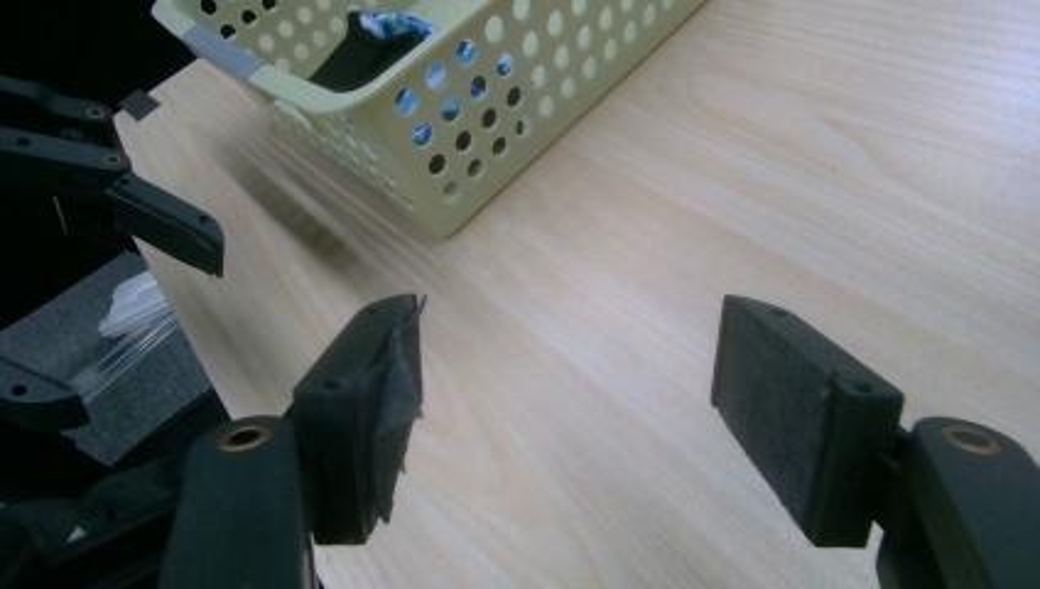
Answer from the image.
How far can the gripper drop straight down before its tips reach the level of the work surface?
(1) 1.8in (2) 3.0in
(2)
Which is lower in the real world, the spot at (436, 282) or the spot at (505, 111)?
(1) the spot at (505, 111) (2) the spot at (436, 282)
(2)
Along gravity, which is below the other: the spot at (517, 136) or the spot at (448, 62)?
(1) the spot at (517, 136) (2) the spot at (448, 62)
(1)
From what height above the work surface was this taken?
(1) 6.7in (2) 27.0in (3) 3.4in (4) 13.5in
(1)
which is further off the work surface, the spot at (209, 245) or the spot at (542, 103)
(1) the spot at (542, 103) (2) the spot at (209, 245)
(2)
